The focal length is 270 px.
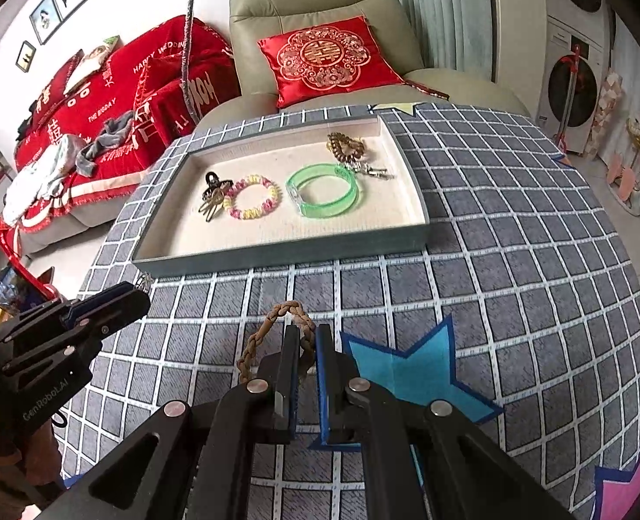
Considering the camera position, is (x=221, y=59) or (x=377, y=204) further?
(x=221, y=59)

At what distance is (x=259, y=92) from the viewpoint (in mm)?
913

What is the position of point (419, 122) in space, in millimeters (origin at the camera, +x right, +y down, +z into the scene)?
(158, -215, 361)

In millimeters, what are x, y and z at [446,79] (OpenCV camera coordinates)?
(414, -580, 646)

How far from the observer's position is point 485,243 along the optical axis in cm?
21.7

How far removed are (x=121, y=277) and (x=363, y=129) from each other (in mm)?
378

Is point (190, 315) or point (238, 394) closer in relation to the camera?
point (238, 394)

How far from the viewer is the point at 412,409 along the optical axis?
2.61 inches

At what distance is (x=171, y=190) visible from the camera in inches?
12.29

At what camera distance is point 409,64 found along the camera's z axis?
832 mm

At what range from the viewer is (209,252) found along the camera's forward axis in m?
0.218

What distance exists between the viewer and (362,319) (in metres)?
0.198

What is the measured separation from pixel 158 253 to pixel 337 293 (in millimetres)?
214

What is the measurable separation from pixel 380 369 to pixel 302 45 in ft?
3.179

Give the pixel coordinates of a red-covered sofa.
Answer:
(94, 117)

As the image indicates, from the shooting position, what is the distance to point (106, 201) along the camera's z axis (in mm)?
977

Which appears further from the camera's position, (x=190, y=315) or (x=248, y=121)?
(x=248, y=121)

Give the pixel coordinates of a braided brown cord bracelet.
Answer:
(259, 336)

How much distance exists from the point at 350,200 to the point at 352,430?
0.743ft
